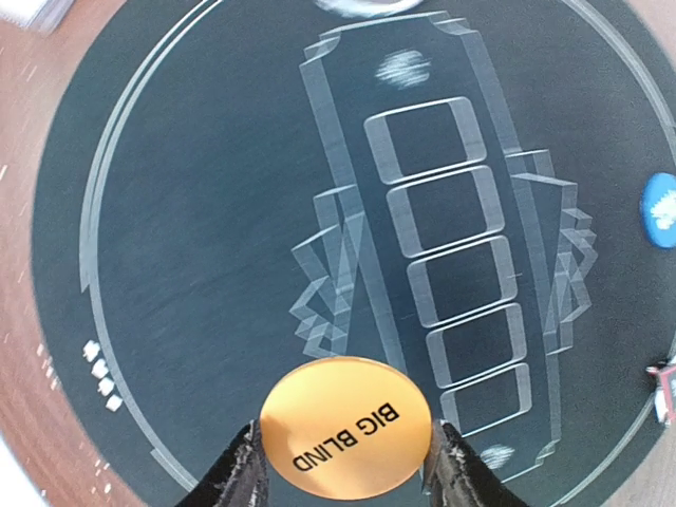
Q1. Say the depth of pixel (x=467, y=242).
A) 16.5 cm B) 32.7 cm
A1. A) 16.5 cm

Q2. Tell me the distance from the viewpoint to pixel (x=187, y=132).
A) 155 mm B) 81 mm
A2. A) 155 mm

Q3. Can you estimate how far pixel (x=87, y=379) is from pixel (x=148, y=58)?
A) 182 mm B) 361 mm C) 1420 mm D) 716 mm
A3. A) 182 mm

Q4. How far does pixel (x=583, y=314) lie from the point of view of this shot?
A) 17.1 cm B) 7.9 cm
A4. A) 17.1 cm

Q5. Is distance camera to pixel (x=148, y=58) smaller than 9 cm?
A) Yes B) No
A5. B) No

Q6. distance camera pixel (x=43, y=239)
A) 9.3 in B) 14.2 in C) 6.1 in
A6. C) 6.1 in

